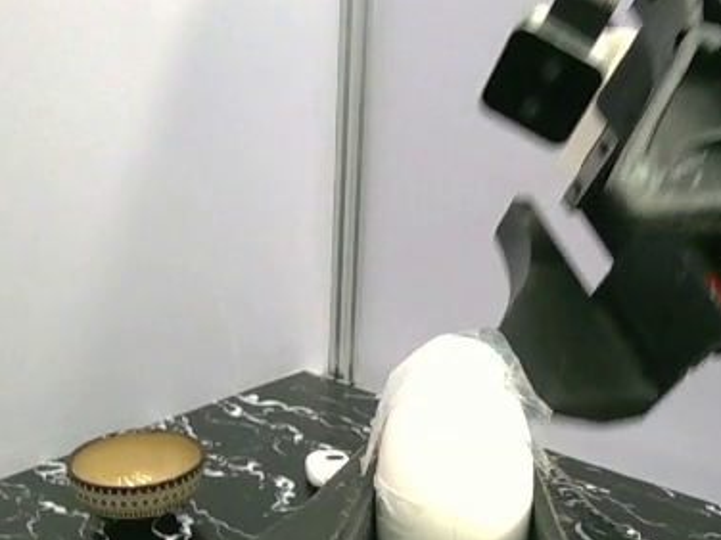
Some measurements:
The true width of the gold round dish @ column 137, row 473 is 103 millimeters.
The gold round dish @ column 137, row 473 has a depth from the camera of 654 millimeters.
